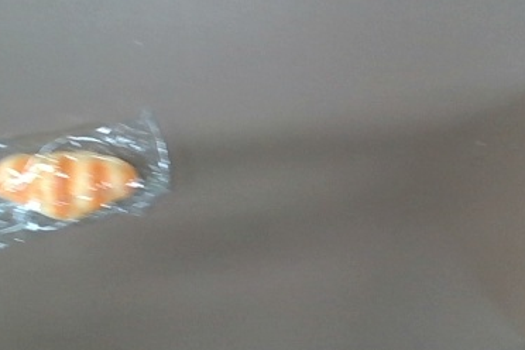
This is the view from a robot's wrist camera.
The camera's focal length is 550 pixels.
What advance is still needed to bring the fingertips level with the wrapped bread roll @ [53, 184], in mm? 319
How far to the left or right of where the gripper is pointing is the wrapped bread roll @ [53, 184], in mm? 150 to the left
